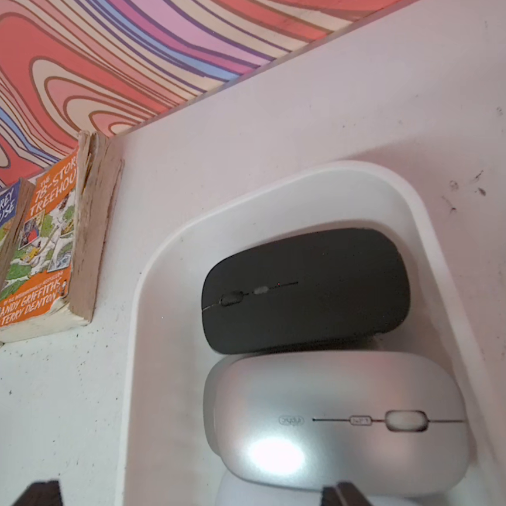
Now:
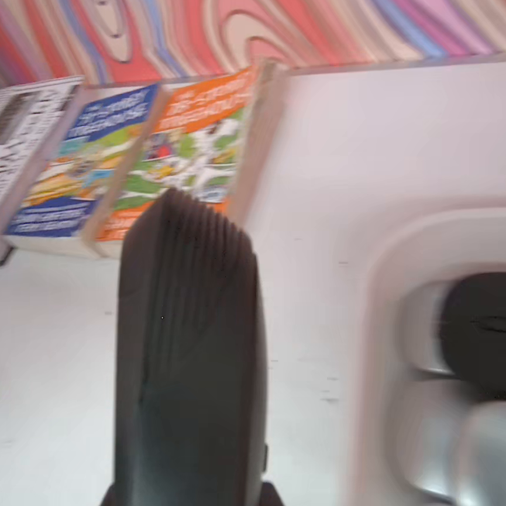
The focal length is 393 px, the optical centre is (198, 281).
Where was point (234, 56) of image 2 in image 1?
[86, 132]
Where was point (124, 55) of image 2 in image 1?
[4, 161]
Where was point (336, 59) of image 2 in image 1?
[161, 107]
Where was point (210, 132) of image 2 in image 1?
[62, 207]
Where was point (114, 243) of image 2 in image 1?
[1, 329]
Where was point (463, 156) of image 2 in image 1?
[248, 158]
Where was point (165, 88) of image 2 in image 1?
[29, 181]
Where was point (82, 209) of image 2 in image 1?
out of view
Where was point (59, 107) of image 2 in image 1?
out of view
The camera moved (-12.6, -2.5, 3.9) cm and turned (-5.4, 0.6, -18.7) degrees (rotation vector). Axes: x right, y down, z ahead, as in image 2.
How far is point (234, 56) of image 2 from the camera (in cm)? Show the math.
In image 1: (86, 132)
Lens distortion: small, but non-square pixels can throw off triangulation
Estimated depth ≈ 47.6 cm
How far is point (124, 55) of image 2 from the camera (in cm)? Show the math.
In image 1: (4, 161)
Lens distortion: small, but non-square pixels can throw off triangulation
Estimated depth ≈ 54.8 cm
